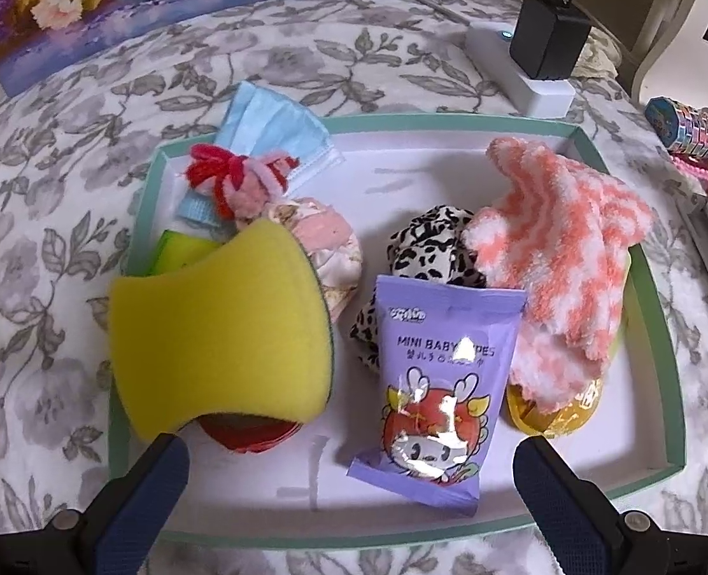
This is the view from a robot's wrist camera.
Straight-line distance, point (x=115, y=462) to the tray at (x=659, y=320): 11.6 inches.
The Euclidean distance from point (x=32, y=445) to point (x=518, y=411) measures 11.3 inches.
Of point (x=524, y=221) and point (x=530, y=93), the camera is closer to point (x=524, y=221).
The tray at (x=659, y=320) lies at roughly 6.6 inches from the camera.
From where the picture was taken, point (x=115, y=462) is about 5.9 inches away.
From the viewpoint of this photo, point (x=518, y=411) is 6.5 inches away.
